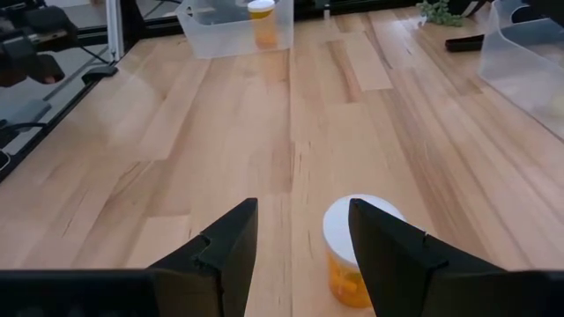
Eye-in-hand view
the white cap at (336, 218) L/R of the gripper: Right.
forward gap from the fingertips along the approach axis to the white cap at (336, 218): 4.4 cm.
